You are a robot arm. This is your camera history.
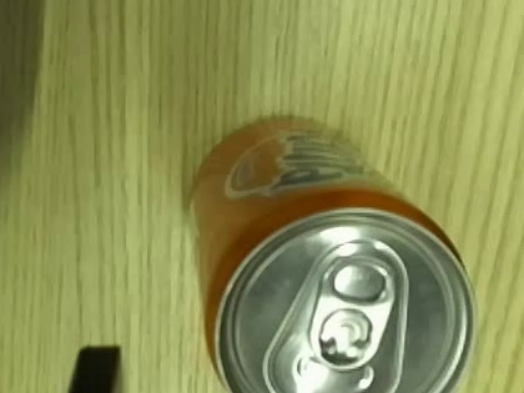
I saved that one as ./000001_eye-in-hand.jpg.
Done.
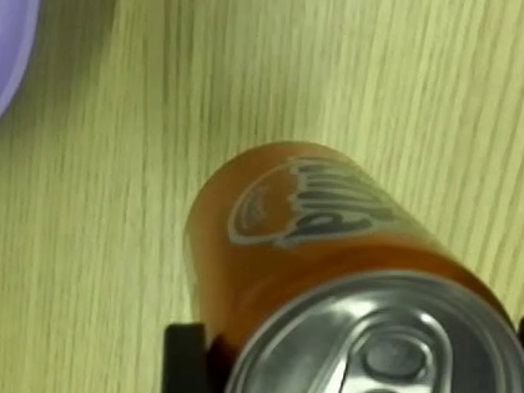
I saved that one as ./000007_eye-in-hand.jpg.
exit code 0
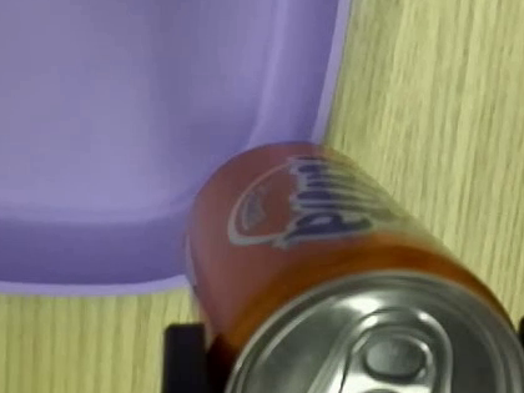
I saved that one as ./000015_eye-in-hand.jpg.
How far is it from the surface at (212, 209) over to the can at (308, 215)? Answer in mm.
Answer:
Roughly 35 millimeters in a straight line.
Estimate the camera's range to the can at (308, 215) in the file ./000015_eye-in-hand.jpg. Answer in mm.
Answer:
Estimated at 180 millimeters.
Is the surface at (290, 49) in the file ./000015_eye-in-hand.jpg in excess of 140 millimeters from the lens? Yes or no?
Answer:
Yes.
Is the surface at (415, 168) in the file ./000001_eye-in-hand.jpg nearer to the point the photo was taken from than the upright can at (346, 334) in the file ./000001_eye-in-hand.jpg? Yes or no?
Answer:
No.
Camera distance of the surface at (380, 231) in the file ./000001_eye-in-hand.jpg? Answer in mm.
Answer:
The surface at (380, 231) in the file ./000001_eye-in-hand.jpg sits about 180 millimeters away.
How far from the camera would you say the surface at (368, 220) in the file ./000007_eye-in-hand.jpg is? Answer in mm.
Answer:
Looks like 172 millimeters.
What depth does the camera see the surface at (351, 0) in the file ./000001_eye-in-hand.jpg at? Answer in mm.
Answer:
Maybe 273 millimeters.
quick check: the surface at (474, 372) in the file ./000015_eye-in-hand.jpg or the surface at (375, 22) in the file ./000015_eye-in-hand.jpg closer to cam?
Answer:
It looks like the surface at (474, 372) in the file ./000015_eye-in-hand.jpg is nearer.
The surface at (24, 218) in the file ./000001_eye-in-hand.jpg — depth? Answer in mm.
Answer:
Close to 276 millimeters.
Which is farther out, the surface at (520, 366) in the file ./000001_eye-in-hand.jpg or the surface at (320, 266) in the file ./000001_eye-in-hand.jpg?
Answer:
The farther one is the surface at (520, 366) in the file ./000001_eye-in-hand.jpg.
